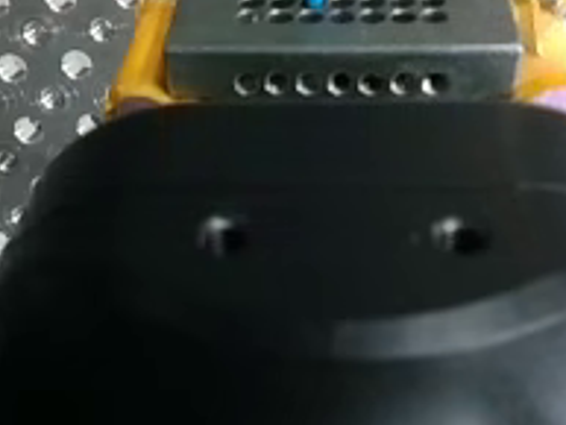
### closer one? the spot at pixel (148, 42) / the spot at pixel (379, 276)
The spot at pixel (379, 276)

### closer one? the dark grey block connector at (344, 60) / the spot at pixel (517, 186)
The spot at pixel (517, 186)

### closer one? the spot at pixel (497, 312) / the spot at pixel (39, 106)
The spot at pixel (497, 312)

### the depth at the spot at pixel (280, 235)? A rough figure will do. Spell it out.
Seventy-seven millimetres

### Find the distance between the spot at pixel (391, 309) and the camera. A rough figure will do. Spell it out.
Seventy millimetres

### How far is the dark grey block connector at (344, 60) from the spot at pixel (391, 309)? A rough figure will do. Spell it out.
Fifty-three millimetres

